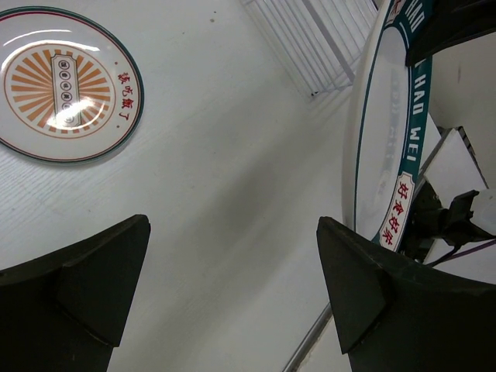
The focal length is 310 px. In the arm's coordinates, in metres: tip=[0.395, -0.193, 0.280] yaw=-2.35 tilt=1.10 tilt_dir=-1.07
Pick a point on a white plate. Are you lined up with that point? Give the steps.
White plate: pixel (71, 100)
Going straight down, the gripper lands at: (133, 228)
Offset right in the image ~ -0.079 m
Offset up in the image ~ 0.148 m
Image right, in the arm's axes = (cos(yaw), sin(yaw)) = (cos(-2.35), sin(-2.35)) = (-0.703, -0.711)
Image up, in the arm's axes = (-sin(yaw), cos(yaw)) = (0.711, -0.703)
Move = offset right * image right + offset up * image up = -0.079 * (-0.703, -0.711) + 0.148 * (0.711, -0.703) = (0.161, -0.048) m
New position = tip + move = (0.395, -0.193) + (0.161, -0.048) = (0.556, -0.241) m
Distance to move = sqrt(0.161**2 + (-0.048)**2) = 0.168 m
Lined up (within 0.02 m)? 0.168 >= 0.02, so no
